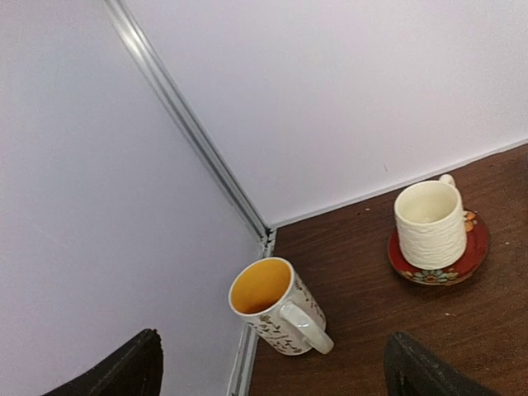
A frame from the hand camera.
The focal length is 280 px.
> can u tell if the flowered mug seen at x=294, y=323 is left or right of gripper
right
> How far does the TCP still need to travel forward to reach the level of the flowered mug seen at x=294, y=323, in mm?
about 135 mm
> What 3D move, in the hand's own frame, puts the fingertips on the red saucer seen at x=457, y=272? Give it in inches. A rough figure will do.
10 in to the right; 5 in down; 7 in forward
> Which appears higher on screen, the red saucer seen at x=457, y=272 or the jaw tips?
the red saucer seen at x=457, y=272
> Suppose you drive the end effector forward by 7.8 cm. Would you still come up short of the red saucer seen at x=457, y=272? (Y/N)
Y
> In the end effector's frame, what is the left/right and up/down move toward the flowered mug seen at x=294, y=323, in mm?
21 mm to the right; 137 mm down
